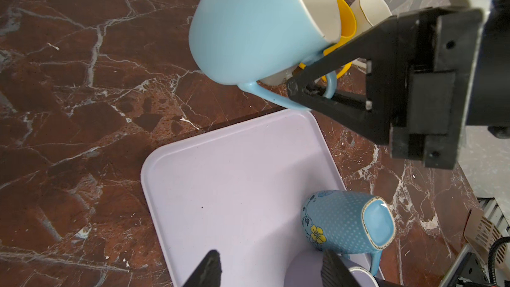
Prompt: Am I, at my fingertips, closer than 36 cm to the light blue mug at column 347, row 219? Answer in JSON.
Response: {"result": true}

Prompt: How far must the jaws travel forward to reach the level of the lilac tray at column 227, row 183, in centimetres? Answer in JSON.
Response: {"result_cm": 17.1}

Prompt: How far does the lilac tray at column 227, row 183 sit to either side of the jaws, in centimetres? Answer in JSON. Count right as positive.
Response: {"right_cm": -5.6}

